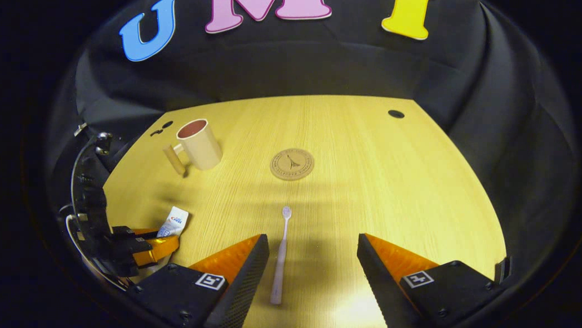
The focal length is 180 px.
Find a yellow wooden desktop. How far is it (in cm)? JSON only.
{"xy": [393, 189], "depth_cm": 30.6}
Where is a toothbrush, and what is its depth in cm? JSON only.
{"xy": [280, 255], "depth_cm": 22.0}
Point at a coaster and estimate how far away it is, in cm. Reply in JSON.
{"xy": [292, 164], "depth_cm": 36.9}
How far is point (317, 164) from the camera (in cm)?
36.7
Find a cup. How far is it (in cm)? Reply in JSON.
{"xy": [198, 144], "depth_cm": 32.2}
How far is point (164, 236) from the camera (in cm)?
20.5
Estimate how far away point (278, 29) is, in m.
0.377
